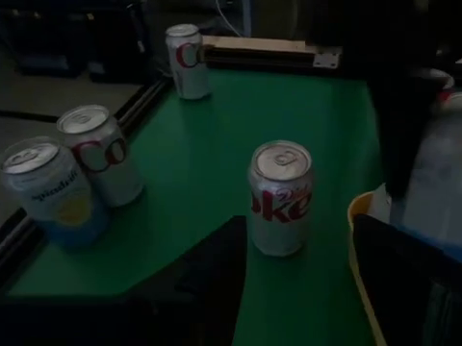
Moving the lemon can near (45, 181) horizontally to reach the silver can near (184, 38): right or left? Right.
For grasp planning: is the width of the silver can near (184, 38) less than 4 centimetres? No.
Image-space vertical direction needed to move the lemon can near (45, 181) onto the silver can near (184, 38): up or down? Up.
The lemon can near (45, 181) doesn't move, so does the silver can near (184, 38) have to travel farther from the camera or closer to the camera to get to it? Closer.
